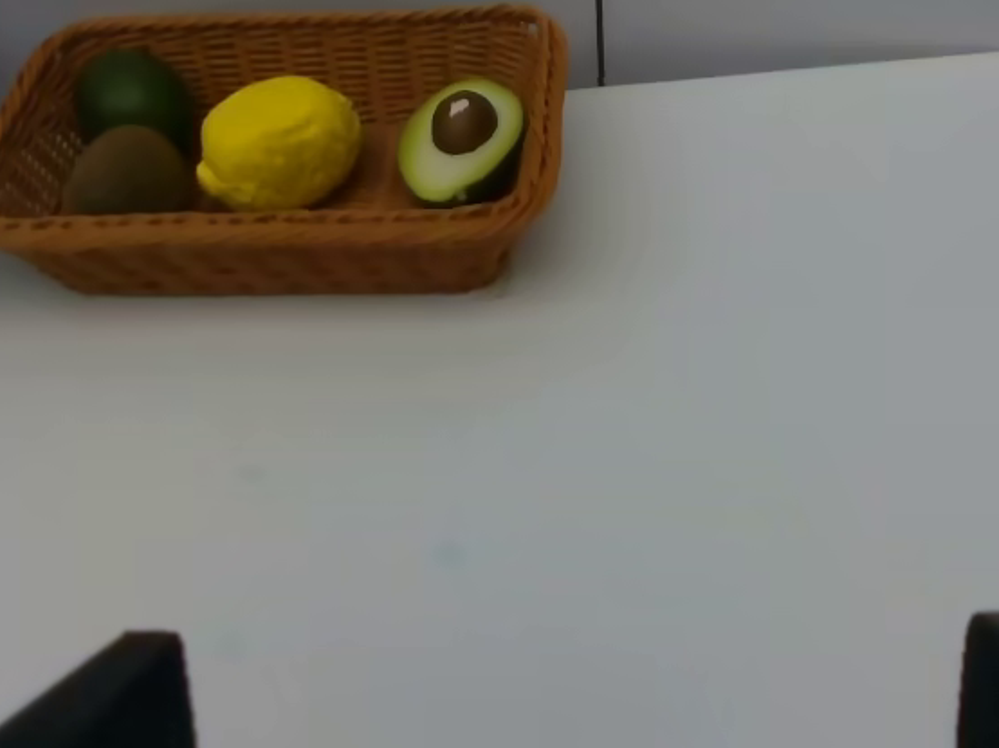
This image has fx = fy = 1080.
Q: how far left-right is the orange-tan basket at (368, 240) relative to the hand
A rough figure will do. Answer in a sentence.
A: The lateral move that lines the hand up with the orange-tan basket is 0.08 metres to the left.
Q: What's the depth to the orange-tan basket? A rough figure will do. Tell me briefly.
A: The orange-tan basket sits 0.48 metres from the camera.
